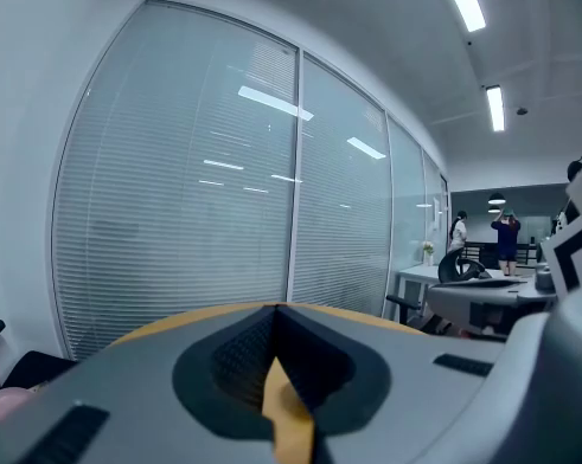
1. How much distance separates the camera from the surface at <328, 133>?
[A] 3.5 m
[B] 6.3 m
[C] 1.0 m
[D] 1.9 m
C
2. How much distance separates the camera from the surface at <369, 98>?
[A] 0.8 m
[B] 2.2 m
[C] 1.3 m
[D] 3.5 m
C
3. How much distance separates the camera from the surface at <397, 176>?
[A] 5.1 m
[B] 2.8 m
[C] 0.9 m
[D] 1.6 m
D
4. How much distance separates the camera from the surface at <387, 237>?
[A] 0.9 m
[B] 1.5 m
B
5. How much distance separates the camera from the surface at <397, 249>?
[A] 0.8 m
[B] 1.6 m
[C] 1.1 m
B
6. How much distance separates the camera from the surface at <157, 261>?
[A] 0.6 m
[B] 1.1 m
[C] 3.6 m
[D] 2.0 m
A
